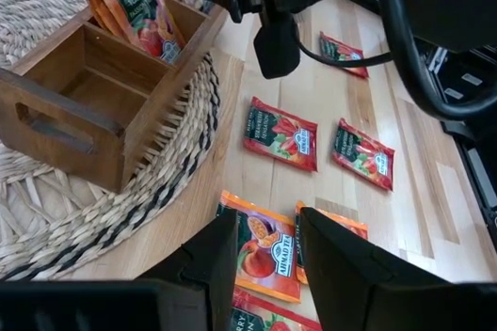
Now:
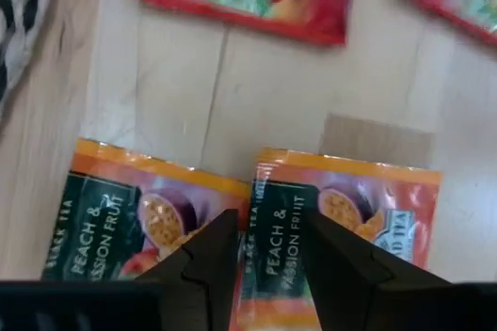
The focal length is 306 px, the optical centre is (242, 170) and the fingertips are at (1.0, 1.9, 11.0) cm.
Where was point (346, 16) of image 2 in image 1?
[315, 163]
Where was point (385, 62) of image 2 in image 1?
[332, 181]
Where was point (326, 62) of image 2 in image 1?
[311, 178]
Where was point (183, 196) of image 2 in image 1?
[265, 219]
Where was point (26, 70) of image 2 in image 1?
[202, 163]
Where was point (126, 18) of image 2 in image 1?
[238, 153]
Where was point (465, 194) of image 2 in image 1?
[377, 237]
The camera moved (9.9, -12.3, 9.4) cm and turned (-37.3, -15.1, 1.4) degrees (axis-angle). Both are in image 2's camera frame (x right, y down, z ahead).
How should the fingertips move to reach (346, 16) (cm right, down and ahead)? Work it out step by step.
In image 1: (315, 163)
Lens distortion: small
With the camera's turn undone = (315, 163) rotated by (37.3, 15.1, -1.4) degrees = (447, -99)
Parallax in y = -99 − 16 = -115 px
Pixels from centre = -99 − 170 = -269 px
Depth = (focal length × move down − pixels from centre × move ahead) / parallax = (306 × (-12.3) − (-269) × 9.4) / (-115) = (-3763.8 − (-2528.6)) / (-115) = -1235.2 / (-115) = 10.7 cm
Right of the camera = (x − centre x) × depth / focal length = (346 − 242) × 10.7 / 306 = 3.6 cm
Down from the camera = (y − centre y) × depth / focal length = (16 − 170) × 10.7 / 306 = -5.4 cm
From the fingertips = (right, down, depth) − fingertips = (3.6, -5.4, 10.7) − (1.0, 1.9, 11.0) = (2.6, -7.3, -0.3) cm
Is that point where the fingertips would close? no
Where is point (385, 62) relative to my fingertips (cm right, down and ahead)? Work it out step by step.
In image 1: (332, 181)
Lens distortion: small
With the camera's turn undone = (332, 181) rotated by (37.3, 15.1, -1.4) degrees = (467, -69)
Parallax in y = -69 − 62 = -131 px
Pixels from centre = -69 − 170 = -239 px
Depth = (focal length × move down − pixels from centre × move ahead) / parallax = (306 × (-12.3) − (-239) × 9.4) / (-131) = (-3763.8 − (-2246.6)) / (-131) = -1517.2 / (-131) = 11.6 cm
Right of the camera = (x − centre x) × depth / focal length = (385 − 242) × 11.6 / 306 = 5.4 cm
Down from the camera = (y − centre y) × depth / focal length = (62 − 170) × 11.6 / 306 = -4.1 cm
From the fingertips = (right, down, depth) − fingertips = (5.4, -4.1, 11.6) − (1.0, 1.9, 11.0) = (4.4, -6.0, 0.6) cm
Is that point where the fingertips would close? no
